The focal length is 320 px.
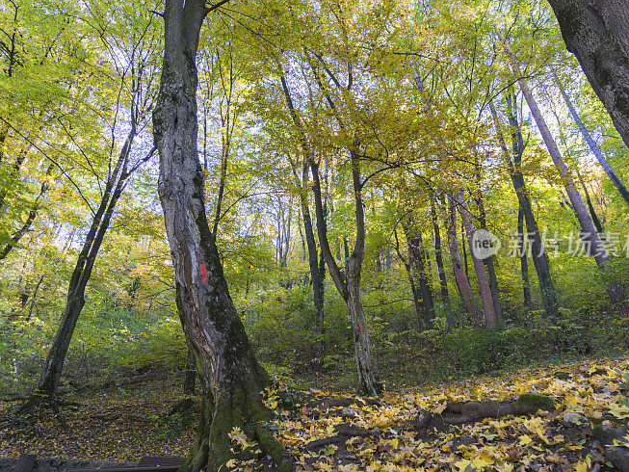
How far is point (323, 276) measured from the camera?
1374 centimetres

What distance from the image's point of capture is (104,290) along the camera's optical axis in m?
14.3

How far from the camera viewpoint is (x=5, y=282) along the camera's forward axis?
1580 cm

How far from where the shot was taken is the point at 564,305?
980 cm

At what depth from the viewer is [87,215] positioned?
11.5 m

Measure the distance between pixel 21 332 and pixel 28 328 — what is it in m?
0.67

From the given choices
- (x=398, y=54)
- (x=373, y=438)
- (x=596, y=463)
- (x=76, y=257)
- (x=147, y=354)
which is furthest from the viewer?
(x=76, y=257)

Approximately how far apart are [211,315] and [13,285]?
19.8m

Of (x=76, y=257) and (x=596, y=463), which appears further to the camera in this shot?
(x=76, y=257)

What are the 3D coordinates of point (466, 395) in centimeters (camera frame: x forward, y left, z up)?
(374, -178, -188)

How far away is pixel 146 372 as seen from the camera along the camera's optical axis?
1384cm

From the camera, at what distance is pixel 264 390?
4.00 meters

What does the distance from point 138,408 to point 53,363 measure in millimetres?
2802

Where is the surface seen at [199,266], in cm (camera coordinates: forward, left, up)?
(395, 147, -39)

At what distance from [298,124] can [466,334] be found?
7.66 m

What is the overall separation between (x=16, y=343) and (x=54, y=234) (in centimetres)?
582

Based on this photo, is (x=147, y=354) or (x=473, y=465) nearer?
(x=473, y=465)

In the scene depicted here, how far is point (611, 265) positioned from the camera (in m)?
8.49

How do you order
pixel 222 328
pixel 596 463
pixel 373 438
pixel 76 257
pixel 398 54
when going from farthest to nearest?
pixel 76 257 → pixel 398 54 → pixel 222 328 → pixel 373 438 → pixel 596 463

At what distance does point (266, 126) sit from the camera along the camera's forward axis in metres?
8.30

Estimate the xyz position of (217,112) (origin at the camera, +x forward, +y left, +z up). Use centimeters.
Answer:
(1020, 318, 400)

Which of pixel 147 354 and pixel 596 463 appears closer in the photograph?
pixel 596 463

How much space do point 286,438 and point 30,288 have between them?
18694mm
